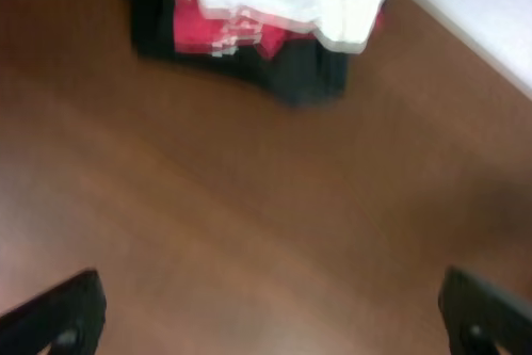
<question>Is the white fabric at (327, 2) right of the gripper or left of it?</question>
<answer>Right, that's it.</answer>
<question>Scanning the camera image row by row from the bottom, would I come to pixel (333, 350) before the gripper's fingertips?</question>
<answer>Yes.</answer>
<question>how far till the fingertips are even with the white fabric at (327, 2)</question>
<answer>About 12 in.</answer>
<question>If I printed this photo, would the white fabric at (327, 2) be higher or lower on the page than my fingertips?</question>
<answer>The white fabric at (327, 2) is higher in the photo.</answer>
